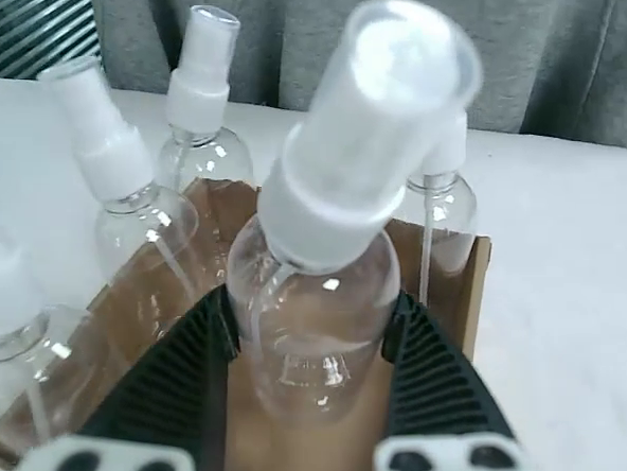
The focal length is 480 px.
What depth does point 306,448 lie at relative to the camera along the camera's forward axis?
0.21 metres

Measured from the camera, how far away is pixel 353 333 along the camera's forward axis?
0.12 metres

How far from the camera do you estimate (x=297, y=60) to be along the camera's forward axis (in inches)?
13.54

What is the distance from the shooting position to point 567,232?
30.2cm

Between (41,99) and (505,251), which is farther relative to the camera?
(41,99)

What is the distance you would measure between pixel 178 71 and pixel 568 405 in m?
0.22

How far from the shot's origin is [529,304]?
0.26m

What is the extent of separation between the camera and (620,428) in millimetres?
215

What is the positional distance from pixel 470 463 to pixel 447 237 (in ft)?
0.40

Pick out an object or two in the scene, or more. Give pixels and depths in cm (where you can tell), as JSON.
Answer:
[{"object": "grey curtain", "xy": [559, 52], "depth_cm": 29.8}, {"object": "cardboard box", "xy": [471, 280], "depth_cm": 19.7}, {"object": "clear bottle", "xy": [315, 316]}]

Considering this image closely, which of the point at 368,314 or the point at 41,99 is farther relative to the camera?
the point at 41,99

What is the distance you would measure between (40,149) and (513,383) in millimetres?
376

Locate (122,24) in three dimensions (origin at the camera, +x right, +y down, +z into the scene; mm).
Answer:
(-151, -166, 381)

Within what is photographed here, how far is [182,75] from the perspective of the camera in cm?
16.5

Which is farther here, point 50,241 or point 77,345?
point 50,241

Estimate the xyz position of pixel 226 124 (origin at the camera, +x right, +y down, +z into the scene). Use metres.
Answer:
(-0.072, -0.091, 0.396)

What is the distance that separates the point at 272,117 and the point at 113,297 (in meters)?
0.25

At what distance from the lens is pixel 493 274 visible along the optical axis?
28.0cm
